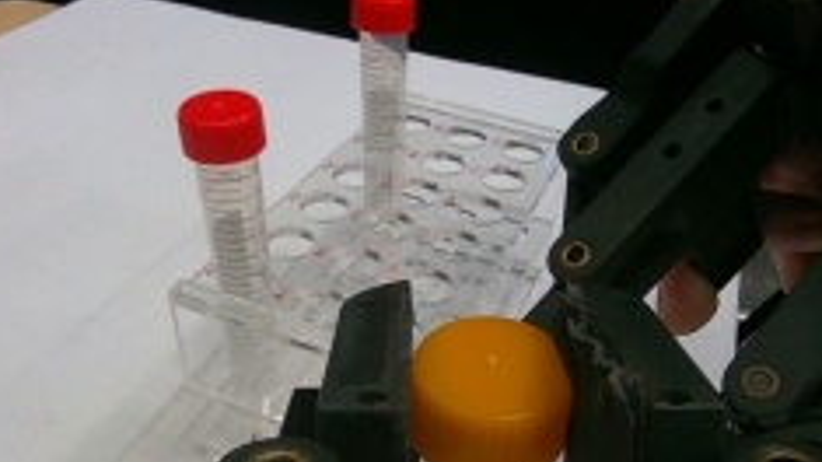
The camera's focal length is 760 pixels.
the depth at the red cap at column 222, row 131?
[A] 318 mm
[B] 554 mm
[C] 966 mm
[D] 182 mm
[D]

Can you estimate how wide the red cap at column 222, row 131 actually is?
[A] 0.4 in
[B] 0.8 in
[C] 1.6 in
[B]

